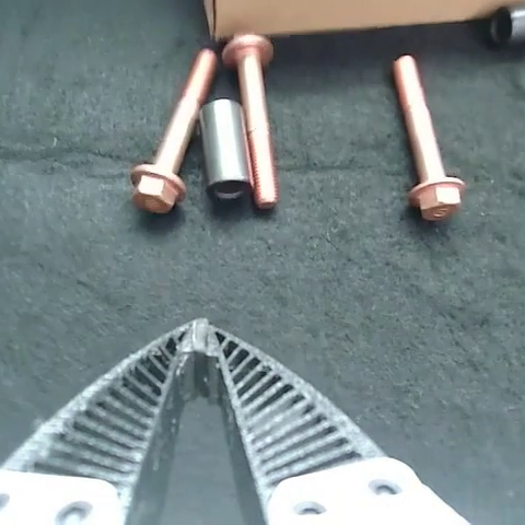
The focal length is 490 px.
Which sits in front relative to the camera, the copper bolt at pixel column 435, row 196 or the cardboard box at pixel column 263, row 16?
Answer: copper bolt
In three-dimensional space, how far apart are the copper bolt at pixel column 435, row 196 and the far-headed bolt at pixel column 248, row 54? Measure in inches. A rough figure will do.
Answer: 4
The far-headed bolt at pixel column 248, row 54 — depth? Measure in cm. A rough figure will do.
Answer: 24
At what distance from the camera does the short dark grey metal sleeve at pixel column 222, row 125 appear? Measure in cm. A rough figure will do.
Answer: 21
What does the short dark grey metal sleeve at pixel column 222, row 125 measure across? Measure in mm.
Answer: 18
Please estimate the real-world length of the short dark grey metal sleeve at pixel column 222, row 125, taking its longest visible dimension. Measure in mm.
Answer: 45
